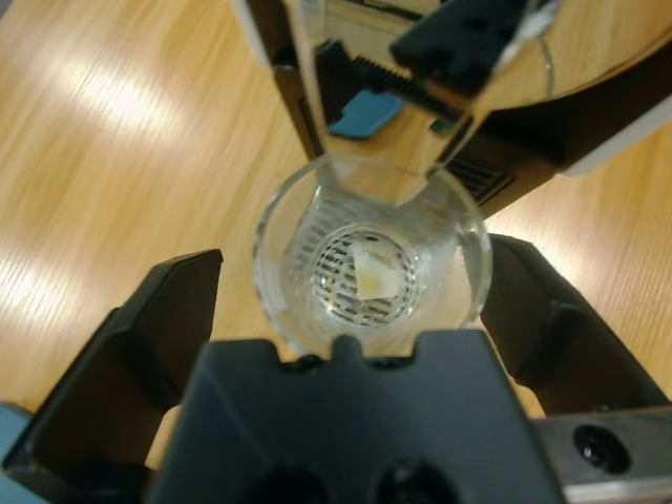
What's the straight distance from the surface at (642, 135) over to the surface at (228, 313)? 20.3 cm
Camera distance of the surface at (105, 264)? 20.9 cm
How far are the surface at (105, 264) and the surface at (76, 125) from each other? 10.8 cm
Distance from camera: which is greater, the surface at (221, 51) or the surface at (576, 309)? the surface at (221, 51)
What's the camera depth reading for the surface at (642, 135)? 6.6 cm
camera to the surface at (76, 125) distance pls 22.3 cm
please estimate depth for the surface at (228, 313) 20.2 cm
